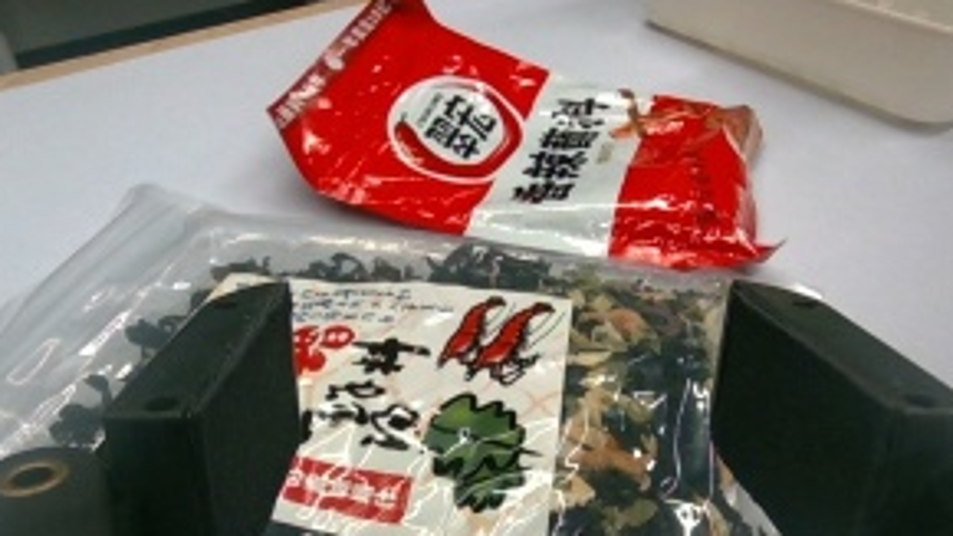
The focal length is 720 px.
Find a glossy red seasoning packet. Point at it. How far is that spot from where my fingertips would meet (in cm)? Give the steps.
Where the fingertips would meet: pixel (494, 334), depth ≈ 10.8 cm
Glossy red seasoning packet: pixel (491, 149), depth ≈ 33.9 cm
Ahead = object depth - fingertip depth = 33.9 - 10.8 = 23.1 cm
Right of the fingertips ≈ 0.8 cm
Down from the fingertips ≈ -9.8 cm
Straight-line distance = √(ahead² + right² + down²) = √(23.1² + 0.8² + (-9.8)²) = 25.1 cm
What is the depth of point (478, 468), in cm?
17.8
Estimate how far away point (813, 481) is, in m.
0.087
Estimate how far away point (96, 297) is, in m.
0.245
